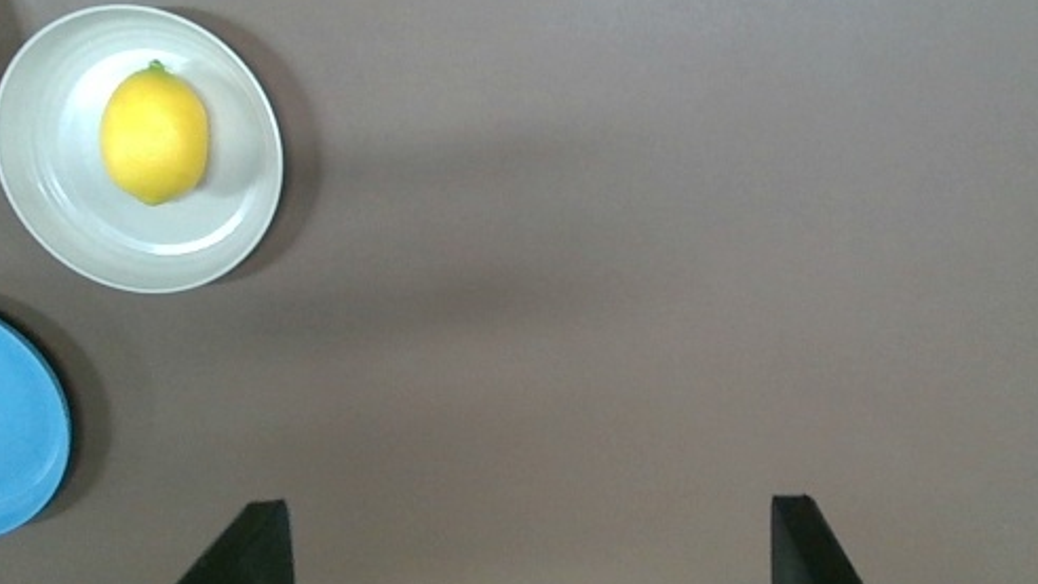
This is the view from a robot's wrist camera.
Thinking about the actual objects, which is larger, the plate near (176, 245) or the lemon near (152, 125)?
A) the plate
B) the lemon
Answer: A
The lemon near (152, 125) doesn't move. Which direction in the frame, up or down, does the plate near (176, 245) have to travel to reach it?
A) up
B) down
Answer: A
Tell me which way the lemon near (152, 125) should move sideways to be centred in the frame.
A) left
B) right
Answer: B
